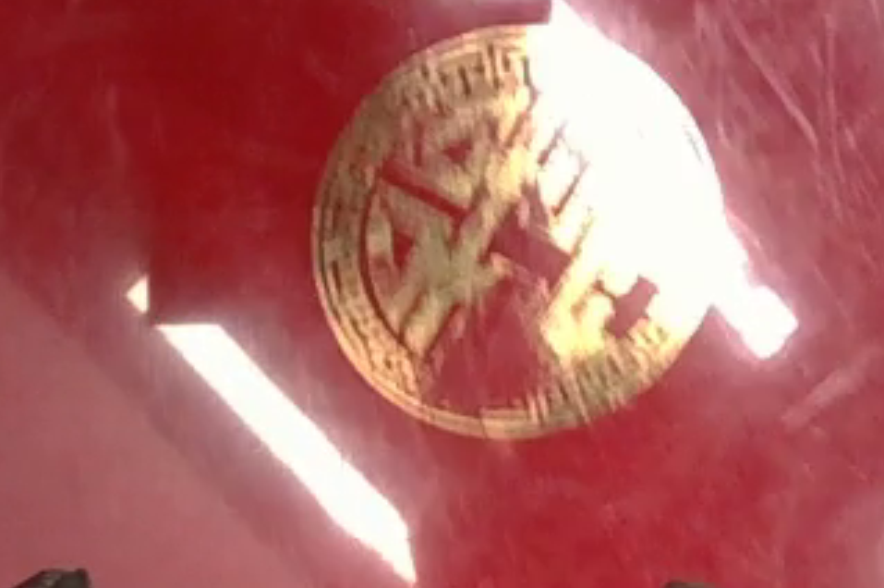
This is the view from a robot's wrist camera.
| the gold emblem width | 6.8 centimeters. |
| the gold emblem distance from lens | 20.4 centimeters. |
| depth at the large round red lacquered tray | 19.1 centimeters. |
